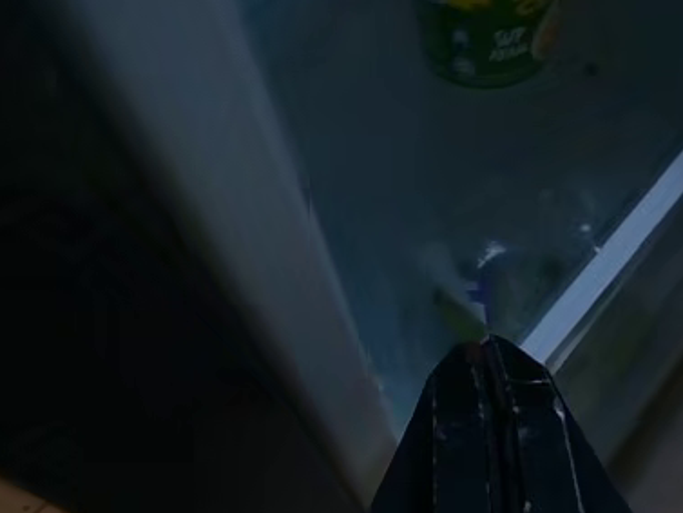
What distance is point (490, 445) from the camera at? Roughly is fine. Answer in a sentence.
Answer:
That's 3 inches.
Point (6, 77) is how far from the camera? Roughly is fine. Answer in a sentence.
Answer:
It's about 2 inches away.
How far from the camera would you say point (497, 381) is? Roughly is fine. Tell me briefly.
Answer:
Maybe 4 inches.
Which is nearest the camera out of point (582, 327) and point (433, 399)? Answer in a sentence.
Answer:
Point (433, 399) sits closer.
How far is point (448, 403) from me, looking through this camera? Roughly is fine. Answer in a sentence.
Answer:
That's 3 inches.
What's the as-the-crow-flies distance from point (151, 93) to point (448, 403)? Roughly is fine. Answer in a sentence.
Answer:
It comes to 2 inches.
